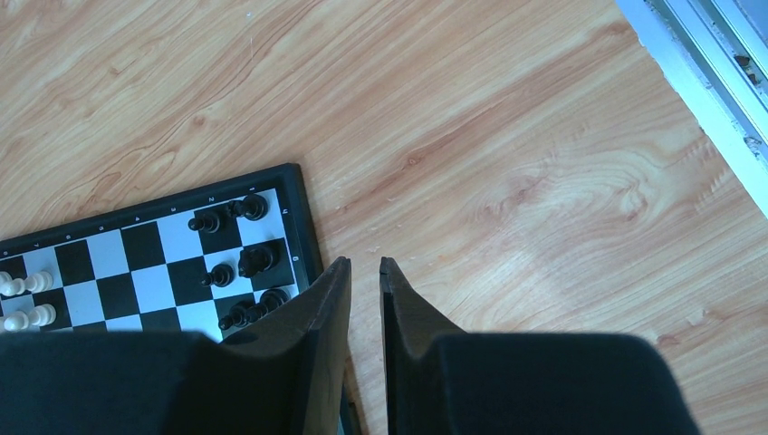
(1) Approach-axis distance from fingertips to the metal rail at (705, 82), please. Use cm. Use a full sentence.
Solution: Ignoring sideways offset, the metal rail at (705, 82) is ahead of the fingertips along the gripper's axis by 12.8 cm.
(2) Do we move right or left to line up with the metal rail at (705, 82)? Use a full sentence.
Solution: From the hand's current position, the metal rail at (705, 82) is to the right.
